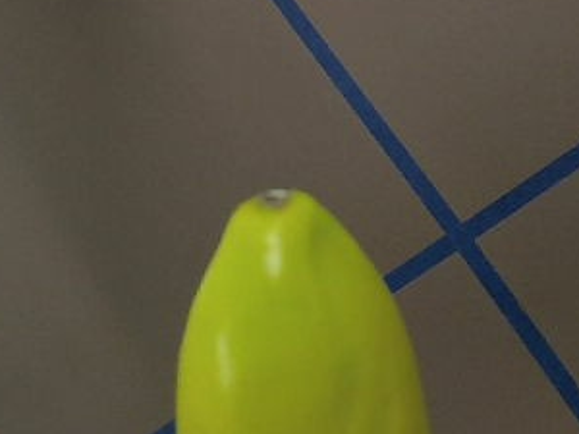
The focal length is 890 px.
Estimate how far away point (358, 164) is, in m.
0.485
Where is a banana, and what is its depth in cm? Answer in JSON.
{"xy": [303, 433], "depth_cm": 12.4}
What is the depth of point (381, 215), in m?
0.480
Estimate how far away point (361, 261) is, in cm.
14.0
